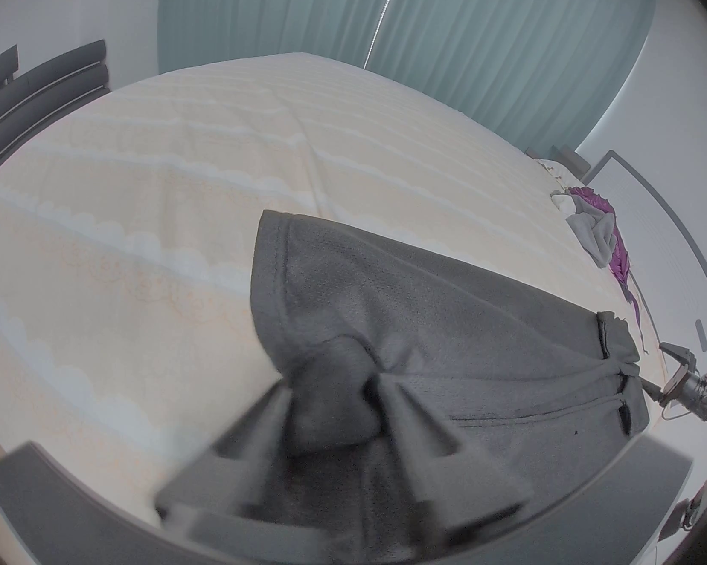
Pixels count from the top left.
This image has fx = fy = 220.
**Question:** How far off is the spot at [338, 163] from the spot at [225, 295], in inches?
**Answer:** My estimate is 6.1 in.

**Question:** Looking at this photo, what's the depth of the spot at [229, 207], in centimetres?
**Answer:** Looks like 12.0 cm.

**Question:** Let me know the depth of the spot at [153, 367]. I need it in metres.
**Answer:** It's about 0.066 m away.

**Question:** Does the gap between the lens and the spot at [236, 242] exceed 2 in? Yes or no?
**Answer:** Yes.

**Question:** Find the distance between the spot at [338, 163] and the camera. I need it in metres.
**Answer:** About 0.186 m from the camera.

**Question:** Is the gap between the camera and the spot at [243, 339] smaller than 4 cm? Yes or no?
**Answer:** No.

